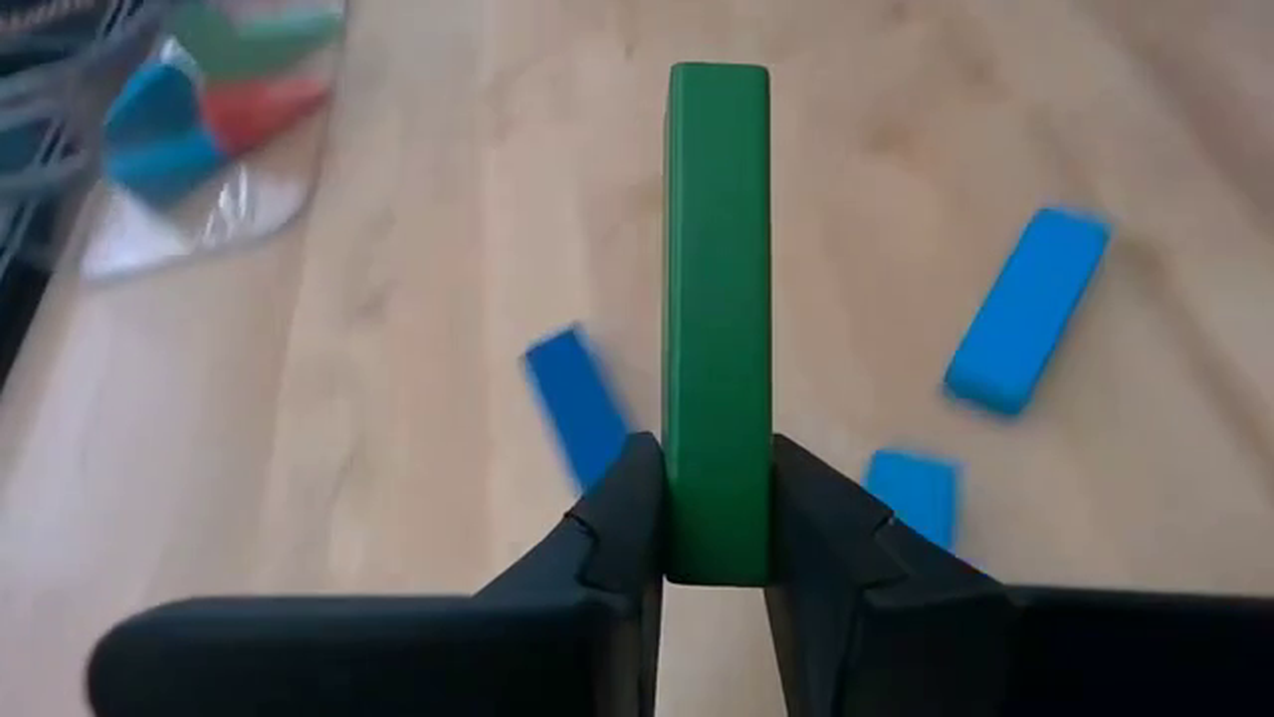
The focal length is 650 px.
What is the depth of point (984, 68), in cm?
28.0
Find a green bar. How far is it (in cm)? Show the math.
Position in the image: (719, 297)
Edge pixels: (717, 64), (717, 584)
Size in pixels = 584 - 64 = 520 px
Physical size ≈ 7.7 cm
Depth = focal length * physical size / size in pixels = 650 * 7.7 / 520 = 9.6 cm
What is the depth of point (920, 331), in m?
0.23
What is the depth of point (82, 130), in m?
0.40
